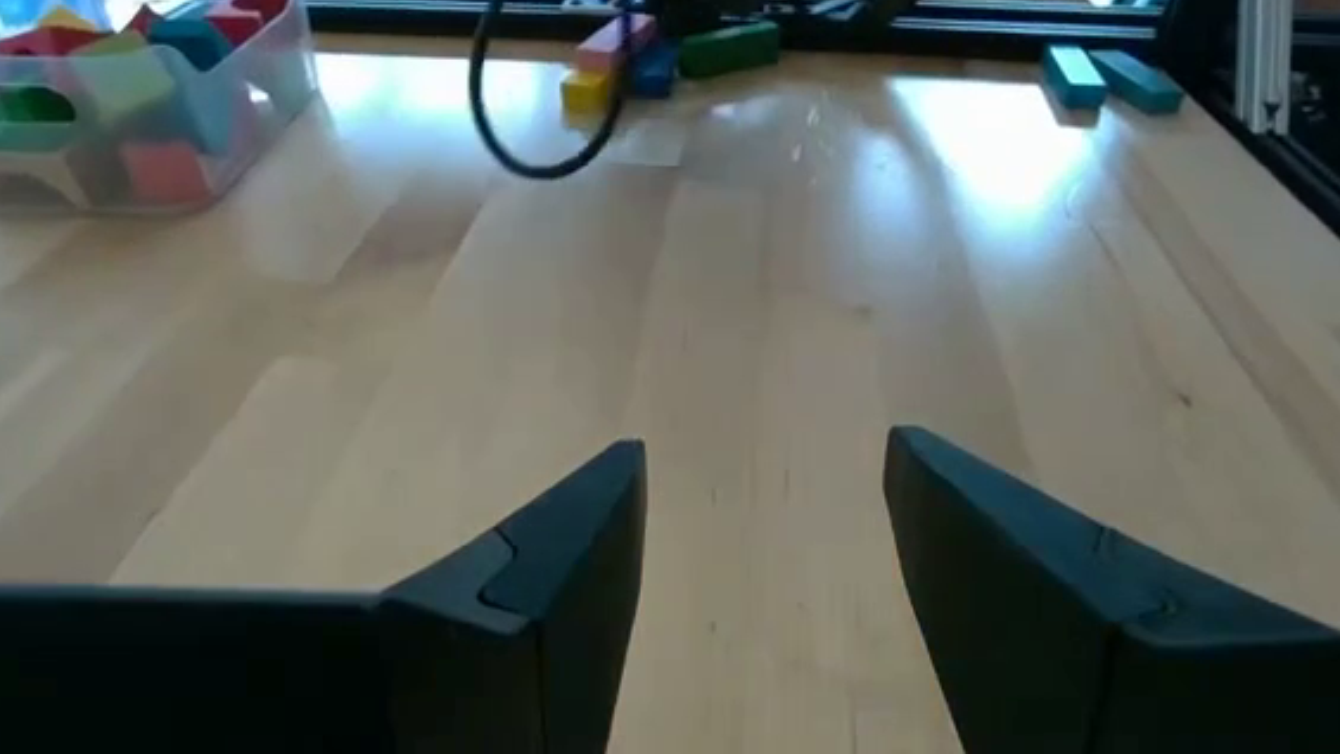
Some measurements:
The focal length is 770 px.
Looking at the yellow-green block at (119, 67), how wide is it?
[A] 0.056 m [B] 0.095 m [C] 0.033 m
C
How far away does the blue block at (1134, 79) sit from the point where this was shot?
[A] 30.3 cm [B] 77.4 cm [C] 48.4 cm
C
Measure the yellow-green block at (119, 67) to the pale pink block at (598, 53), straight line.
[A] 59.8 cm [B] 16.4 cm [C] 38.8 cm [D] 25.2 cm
D
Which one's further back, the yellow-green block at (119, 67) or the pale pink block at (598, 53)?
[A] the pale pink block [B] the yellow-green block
A
